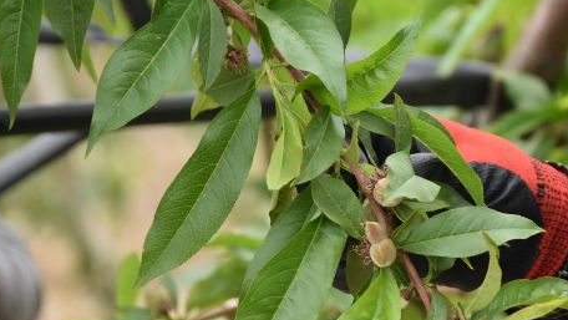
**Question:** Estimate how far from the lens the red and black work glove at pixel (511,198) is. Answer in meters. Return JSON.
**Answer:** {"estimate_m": 1.028}

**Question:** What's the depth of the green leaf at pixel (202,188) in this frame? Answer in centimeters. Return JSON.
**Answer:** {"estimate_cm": 90.4}

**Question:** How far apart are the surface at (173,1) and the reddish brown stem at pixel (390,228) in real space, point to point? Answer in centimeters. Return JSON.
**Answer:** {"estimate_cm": 17.2}

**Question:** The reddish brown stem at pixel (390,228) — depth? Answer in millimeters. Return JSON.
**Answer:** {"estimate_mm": 918}

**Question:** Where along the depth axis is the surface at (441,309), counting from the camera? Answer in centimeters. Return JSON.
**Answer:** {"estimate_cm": 91.5}

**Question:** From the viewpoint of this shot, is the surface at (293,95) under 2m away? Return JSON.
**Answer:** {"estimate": true}

